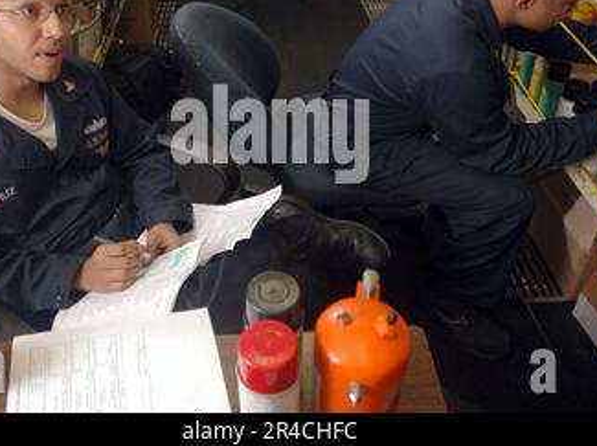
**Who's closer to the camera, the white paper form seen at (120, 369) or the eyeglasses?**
I'd say the white paper form.

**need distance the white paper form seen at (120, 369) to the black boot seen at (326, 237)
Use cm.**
Looks like 61.6 cm.

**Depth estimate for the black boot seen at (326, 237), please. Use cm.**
Roughly 144.0 cm from the viewpoint.

